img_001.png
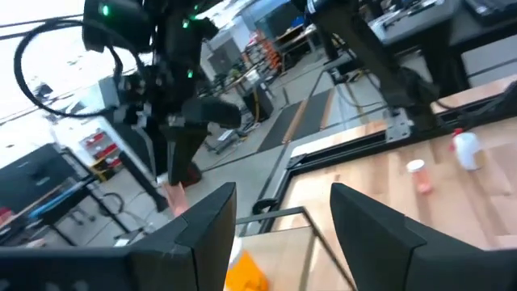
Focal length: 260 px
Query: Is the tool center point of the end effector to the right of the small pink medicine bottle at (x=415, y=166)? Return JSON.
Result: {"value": false}
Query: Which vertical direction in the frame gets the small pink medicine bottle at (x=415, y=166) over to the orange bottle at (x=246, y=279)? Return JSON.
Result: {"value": "down"}
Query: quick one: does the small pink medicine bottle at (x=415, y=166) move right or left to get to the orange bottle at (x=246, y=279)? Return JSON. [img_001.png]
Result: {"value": "left"}
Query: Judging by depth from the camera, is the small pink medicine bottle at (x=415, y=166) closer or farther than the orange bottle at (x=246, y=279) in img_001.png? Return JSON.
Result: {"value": "farther"}
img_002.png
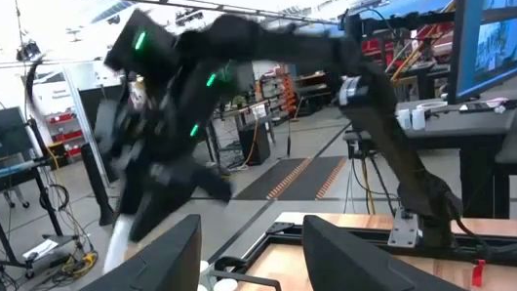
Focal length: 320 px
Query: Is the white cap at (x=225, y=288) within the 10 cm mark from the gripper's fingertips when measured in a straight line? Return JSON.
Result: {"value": false}
